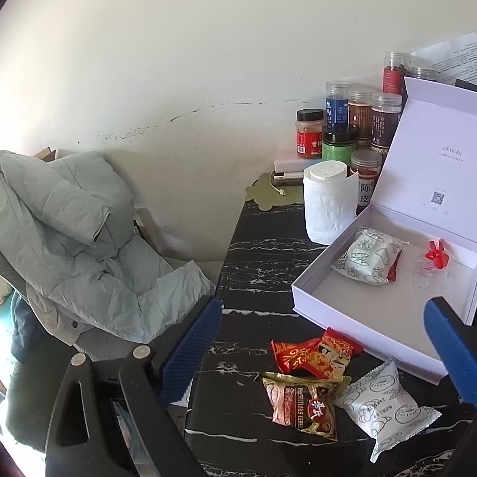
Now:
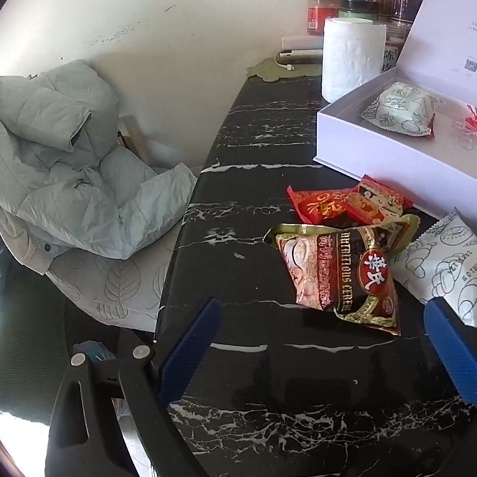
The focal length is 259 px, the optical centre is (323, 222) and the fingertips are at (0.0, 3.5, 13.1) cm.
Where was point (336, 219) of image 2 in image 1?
[300, 370]
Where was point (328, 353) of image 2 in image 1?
[293, 446]
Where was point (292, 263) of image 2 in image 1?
[271, 399]
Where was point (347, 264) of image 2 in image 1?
[301, 404]
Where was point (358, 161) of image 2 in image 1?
[323, 319]
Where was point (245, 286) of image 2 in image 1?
[243, 403]
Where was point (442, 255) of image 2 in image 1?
[365, 399]
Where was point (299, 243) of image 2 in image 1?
[274, 389]
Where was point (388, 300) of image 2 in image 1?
[326, 424]
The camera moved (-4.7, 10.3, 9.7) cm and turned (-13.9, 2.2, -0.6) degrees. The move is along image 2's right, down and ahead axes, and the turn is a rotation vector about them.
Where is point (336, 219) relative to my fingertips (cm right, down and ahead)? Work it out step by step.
Same point in image 1: (300, 370)
Lens distortion: too large to triangulate
Estimated depth ~ 19.9 cm
Right of the camera = (x - centre x) * depth / focal length = (336 - 323) * 19.9 / 259 = 1.0 cm
Down from the camera = (y - centre y) * depth / focal length = (219 - 222) * 19.9 / 259 = -0.2 cm
From the fingertips = (right, down, depth) - fingertips = (1.0, -0.2, 19.9) - (0.0, 3.5, 13.1) = (1.0, -3.7, 6.8) cm
Between the fingers? no
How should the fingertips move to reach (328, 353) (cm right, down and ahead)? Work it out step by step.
Same point in image 1: (293, 446)
Lens distortion: too large to triangulate
Estimated depth ~ 15.7 cm
Right of the camera ~ 0.3 cm
Down from the camera ~ 8.8 cm
From the fingertips = (right, down, depth) - fingertips = (0.3, 8.8, 15.7) - (0.0, 3.5, 13.1) = (0.3, 5.3, 2.6) cm
Between the fingers? no
